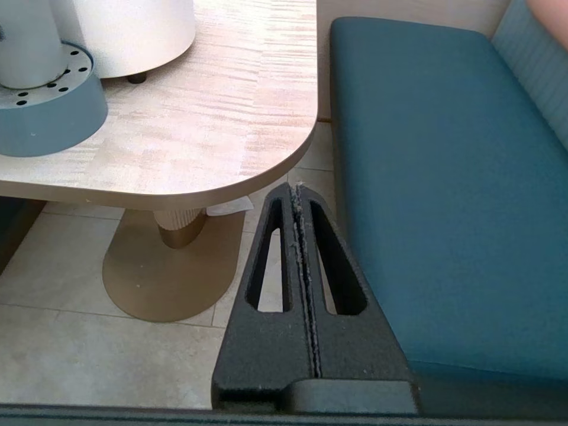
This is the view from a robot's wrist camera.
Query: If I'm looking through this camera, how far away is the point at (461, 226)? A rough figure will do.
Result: It's 69 centimetres away.
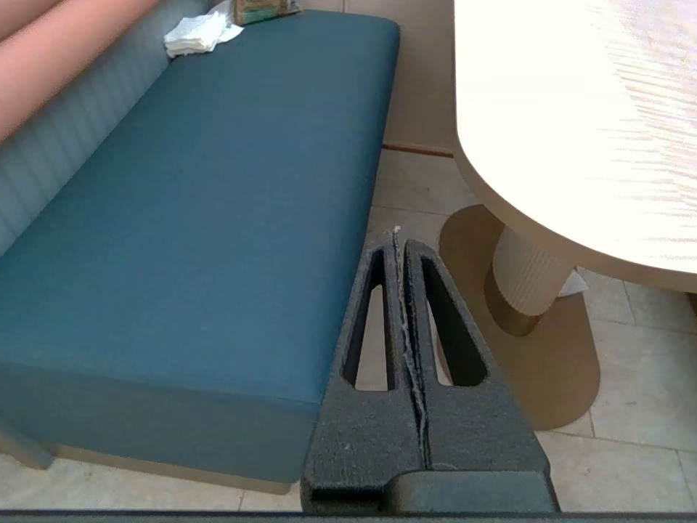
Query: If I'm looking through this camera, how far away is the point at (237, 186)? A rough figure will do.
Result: It's 77 centimetres away.
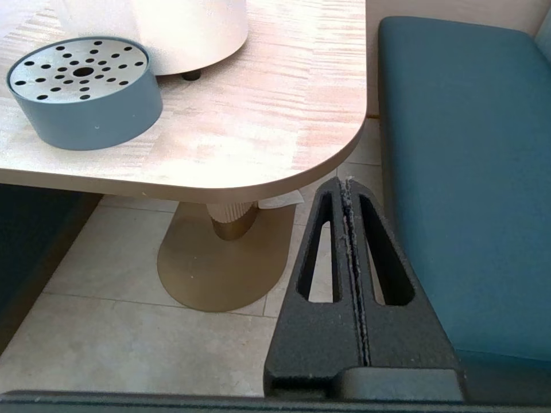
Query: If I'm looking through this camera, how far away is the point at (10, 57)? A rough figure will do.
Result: It's 44 centimetres away.
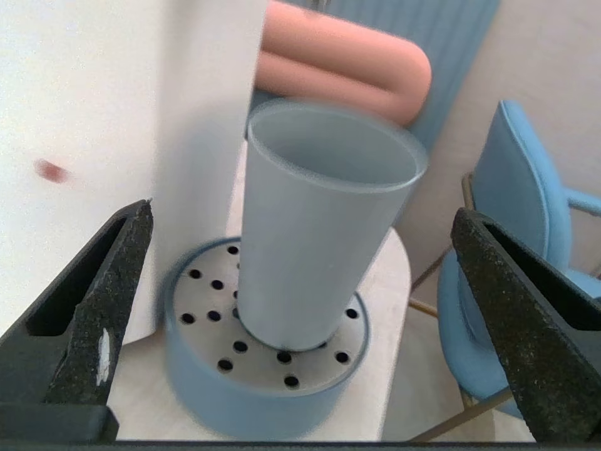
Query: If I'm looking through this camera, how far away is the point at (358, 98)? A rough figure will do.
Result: It's 107 centimetres away.
